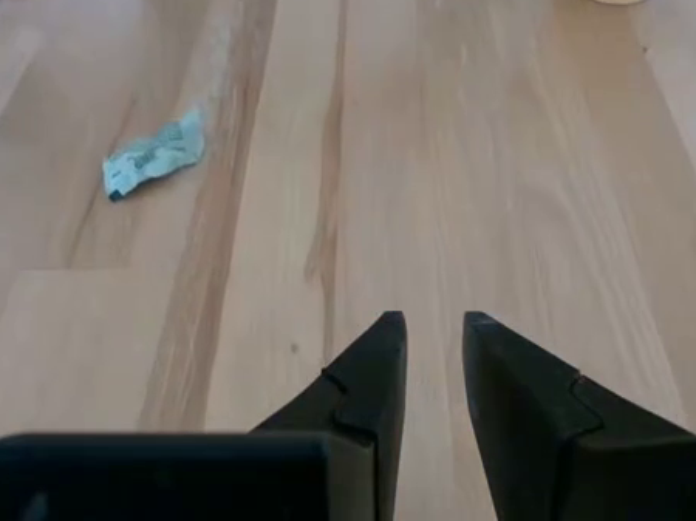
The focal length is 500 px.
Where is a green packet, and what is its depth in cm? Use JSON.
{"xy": [155, 156], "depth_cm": 24.5}
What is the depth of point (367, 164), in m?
0.26
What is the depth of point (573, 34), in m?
0.32
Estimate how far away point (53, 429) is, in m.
0.19
